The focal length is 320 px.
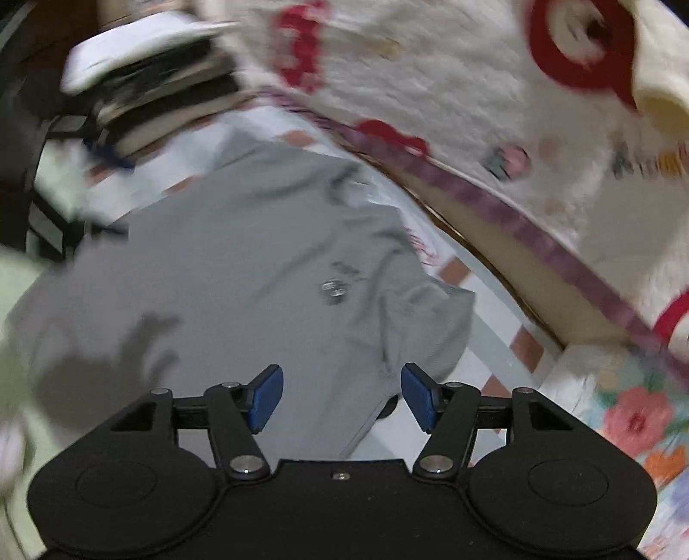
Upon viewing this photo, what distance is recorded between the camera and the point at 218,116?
0.641 m

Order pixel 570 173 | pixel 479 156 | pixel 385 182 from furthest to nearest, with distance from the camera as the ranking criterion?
pixel 385 182
pixel 479 156
pixel 570 173

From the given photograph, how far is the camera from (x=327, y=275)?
1.579 ft

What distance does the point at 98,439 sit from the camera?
0.055 meters

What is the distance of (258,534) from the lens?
4.0 centimetres

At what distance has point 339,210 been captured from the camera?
0.567 m

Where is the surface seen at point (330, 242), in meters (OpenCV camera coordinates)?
(-0.013, -0.104, 0.525)

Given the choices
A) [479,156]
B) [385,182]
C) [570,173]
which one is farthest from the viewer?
[385,182]

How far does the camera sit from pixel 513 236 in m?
0.457

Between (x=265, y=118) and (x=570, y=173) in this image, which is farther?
(x=265, y=118)

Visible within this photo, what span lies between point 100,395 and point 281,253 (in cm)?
36.1

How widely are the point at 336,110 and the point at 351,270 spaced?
0.290 m

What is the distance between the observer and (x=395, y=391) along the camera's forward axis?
1.190ft

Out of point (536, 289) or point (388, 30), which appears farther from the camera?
point (536, 289)

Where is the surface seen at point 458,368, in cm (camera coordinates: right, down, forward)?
(15.2, 8.0, 38.3)

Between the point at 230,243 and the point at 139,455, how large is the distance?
20.55 inches

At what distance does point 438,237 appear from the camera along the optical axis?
0.536 meters

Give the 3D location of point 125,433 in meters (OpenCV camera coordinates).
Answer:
(-0.050, 0.030, 0.059)

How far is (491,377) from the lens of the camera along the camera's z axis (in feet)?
1.221

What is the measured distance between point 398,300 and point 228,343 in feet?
0.786

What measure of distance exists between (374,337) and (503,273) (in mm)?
259

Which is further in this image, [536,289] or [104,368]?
[536,289]

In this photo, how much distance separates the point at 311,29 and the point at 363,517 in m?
0.610
